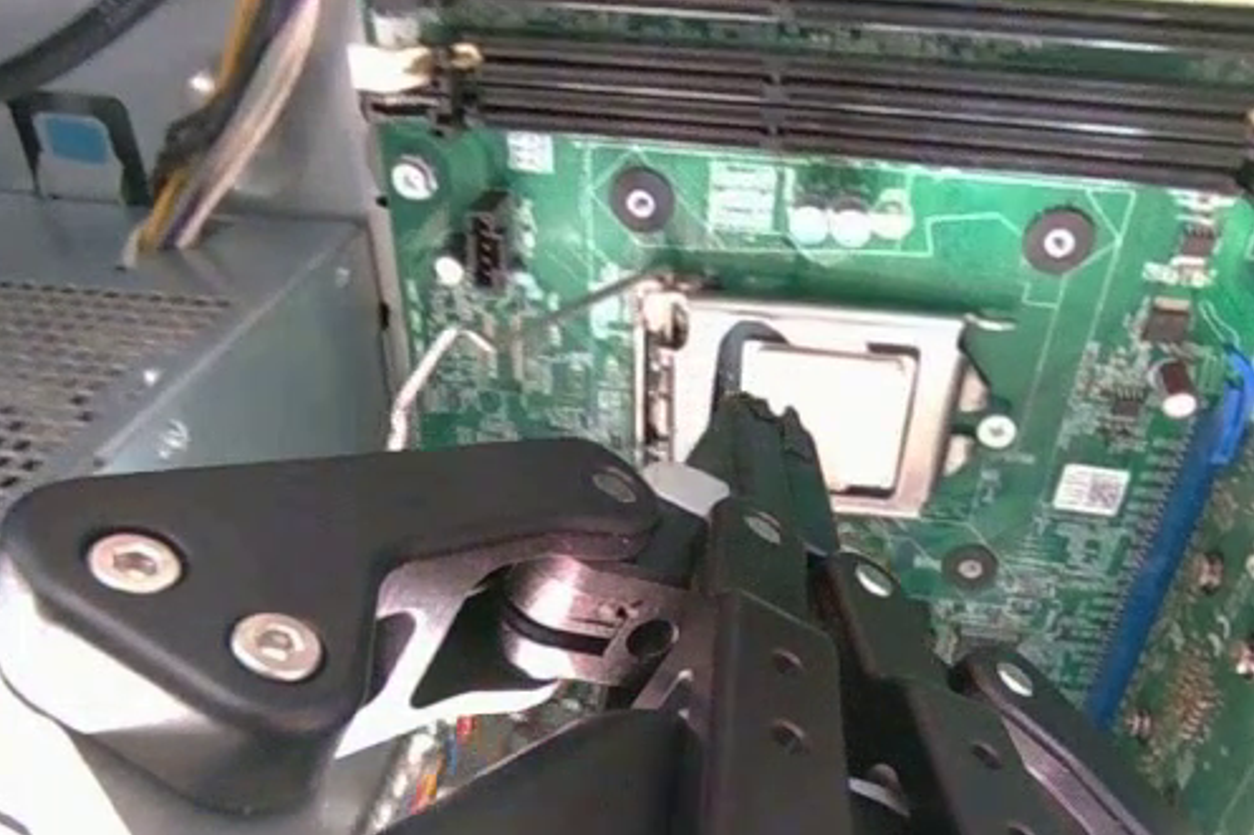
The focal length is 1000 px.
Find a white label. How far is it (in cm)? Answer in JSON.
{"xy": [1091, 493], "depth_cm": 20.7}
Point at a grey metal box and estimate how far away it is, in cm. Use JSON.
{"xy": [31, 362], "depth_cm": 15.8}
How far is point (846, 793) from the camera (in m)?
0.080
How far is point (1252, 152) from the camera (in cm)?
15.7
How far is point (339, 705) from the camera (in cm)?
7.1
